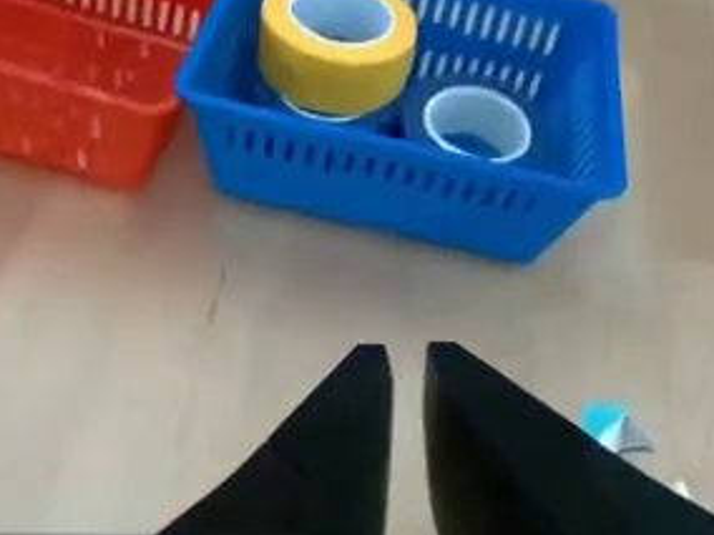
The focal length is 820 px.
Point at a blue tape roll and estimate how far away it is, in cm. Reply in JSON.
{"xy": [473, 121], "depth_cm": 33.7}
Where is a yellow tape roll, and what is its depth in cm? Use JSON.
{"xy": [338, 41], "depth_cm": 33.3}
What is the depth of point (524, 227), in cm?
29.1
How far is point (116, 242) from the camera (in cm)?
29.8
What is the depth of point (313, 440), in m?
0.075
